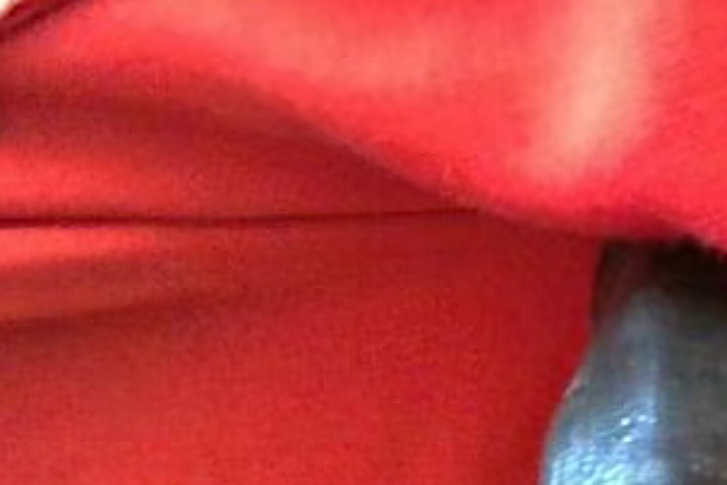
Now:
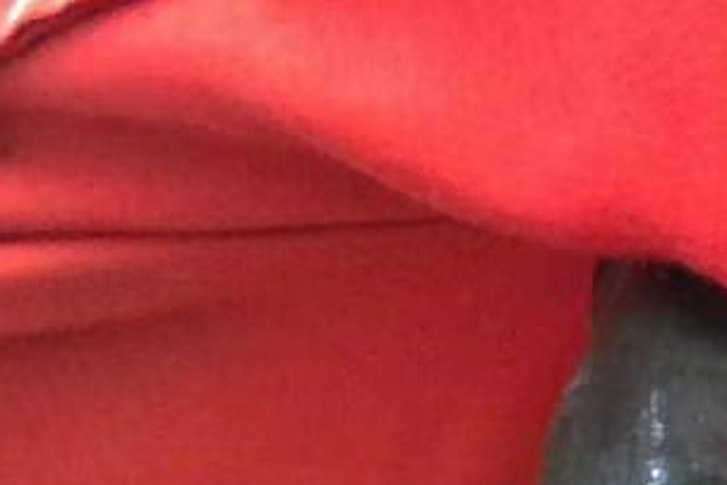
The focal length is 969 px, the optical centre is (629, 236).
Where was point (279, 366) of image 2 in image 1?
moved
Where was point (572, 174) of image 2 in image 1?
moved
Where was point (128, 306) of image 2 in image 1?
moved
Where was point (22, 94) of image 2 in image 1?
moved
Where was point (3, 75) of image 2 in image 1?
moved
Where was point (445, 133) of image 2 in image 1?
moved
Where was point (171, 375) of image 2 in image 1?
moved
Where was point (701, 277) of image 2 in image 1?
moved
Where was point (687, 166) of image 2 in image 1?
moved
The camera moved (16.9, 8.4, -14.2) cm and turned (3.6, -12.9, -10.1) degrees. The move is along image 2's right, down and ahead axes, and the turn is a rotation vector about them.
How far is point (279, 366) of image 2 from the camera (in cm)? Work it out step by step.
In image 1: it moved, so can't triangulate
Estimated depth ≈ 10.9 cm
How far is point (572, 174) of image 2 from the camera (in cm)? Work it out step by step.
In image 1: it moved, so can't triangulate
Estimated depth ≈ 6.5 cm
